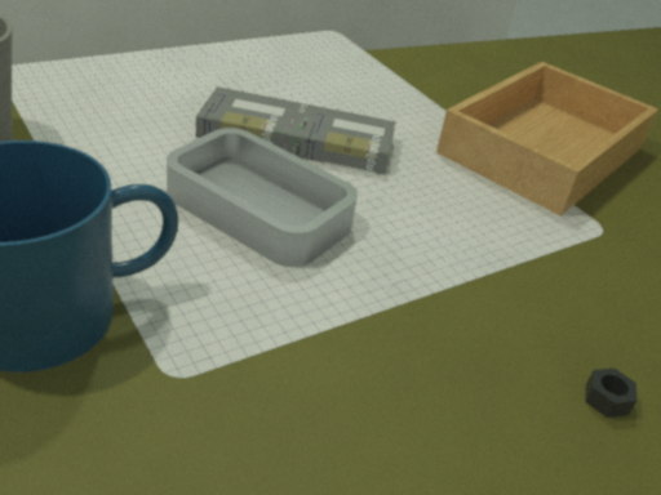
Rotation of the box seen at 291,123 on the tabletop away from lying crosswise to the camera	10 degrees
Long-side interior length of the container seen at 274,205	0.118m
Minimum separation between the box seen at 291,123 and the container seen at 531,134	0.040m
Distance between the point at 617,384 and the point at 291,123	0.330m
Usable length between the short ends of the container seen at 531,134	0.164m
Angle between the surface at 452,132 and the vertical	0 degrees
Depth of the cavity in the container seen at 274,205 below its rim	0.022m
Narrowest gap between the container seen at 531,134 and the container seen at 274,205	0.141m
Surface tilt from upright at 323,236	0 degrees
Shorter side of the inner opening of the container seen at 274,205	0.066m
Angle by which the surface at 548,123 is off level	0 degrees
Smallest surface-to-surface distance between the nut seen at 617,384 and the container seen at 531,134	0.181m
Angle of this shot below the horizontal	38 degrees
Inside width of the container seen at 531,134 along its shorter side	0.110m
